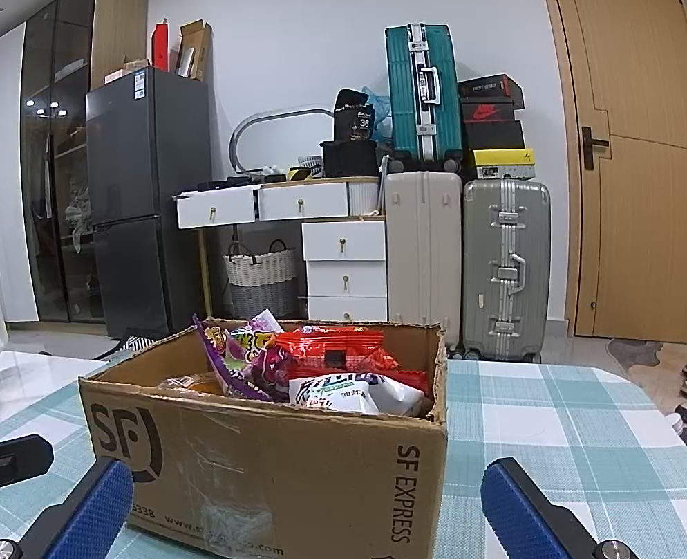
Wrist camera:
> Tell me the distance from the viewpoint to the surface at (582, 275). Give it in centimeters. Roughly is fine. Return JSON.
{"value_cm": 247}
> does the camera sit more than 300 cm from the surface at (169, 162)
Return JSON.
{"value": false}
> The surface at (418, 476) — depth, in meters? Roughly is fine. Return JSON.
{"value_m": 0.17}
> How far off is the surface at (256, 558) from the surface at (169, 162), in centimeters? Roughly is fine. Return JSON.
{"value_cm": 265}
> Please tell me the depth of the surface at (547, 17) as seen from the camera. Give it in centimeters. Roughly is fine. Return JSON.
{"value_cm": 221}
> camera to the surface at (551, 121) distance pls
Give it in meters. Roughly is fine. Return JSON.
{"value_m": 2.36}
